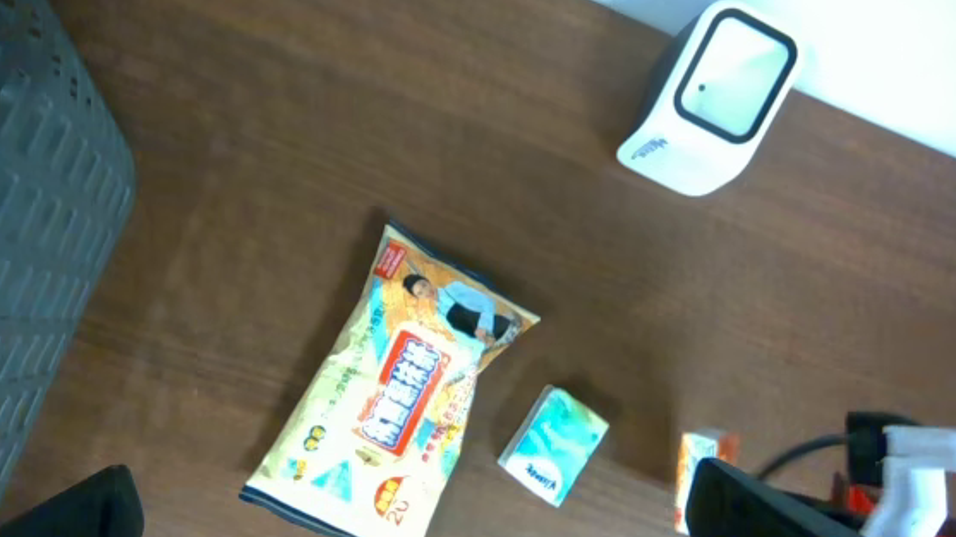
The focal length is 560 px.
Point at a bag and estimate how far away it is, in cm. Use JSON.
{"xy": [354, 472], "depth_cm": 39.5}
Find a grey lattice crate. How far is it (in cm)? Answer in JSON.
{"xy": [2, 181], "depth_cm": 23.0}
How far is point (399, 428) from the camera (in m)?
0.402
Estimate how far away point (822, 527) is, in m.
0.069
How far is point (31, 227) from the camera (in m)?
0.269
